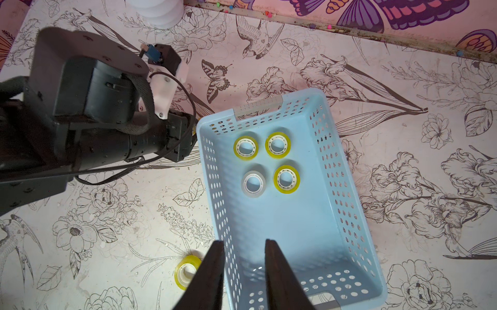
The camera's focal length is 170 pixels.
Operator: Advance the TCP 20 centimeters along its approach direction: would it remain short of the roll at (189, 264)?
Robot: No
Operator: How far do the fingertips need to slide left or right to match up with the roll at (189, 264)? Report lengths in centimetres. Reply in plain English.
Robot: 10.1 centimeters to the left to line up with the roll at (189, 264).
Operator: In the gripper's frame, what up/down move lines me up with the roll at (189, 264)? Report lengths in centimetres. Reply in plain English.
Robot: The TCP, moving up or down in the gripper frame to center on the roll at (189, 264), needs to go 22.1 centimeters down.
